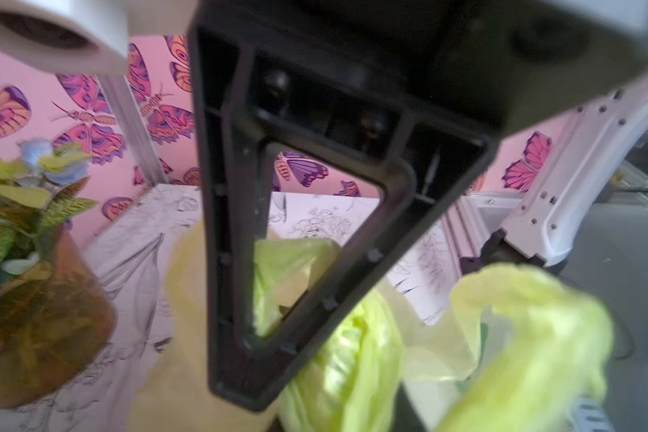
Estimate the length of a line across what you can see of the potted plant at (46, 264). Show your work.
Physical size ≈ 29.3 cm
Edges: (46, 140), (46, 393)
Apparent size = 393 − 140 = 253 px
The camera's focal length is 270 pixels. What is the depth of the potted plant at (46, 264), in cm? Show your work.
Distance from the camera = focal length × physical size ÷ apparent size = 270 × 29.3 ÷ 253 = 31.3 cm
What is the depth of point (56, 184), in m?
0.320
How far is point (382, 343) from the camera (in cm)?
7.2
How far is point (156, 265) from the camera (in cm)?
49.1
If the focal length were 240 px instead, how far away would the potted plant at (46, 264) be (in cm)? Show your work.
Distance from the camera = focal length × physical size ÷ apparent size = 240 × 29.3 ÷ 253 = 27.8 cm
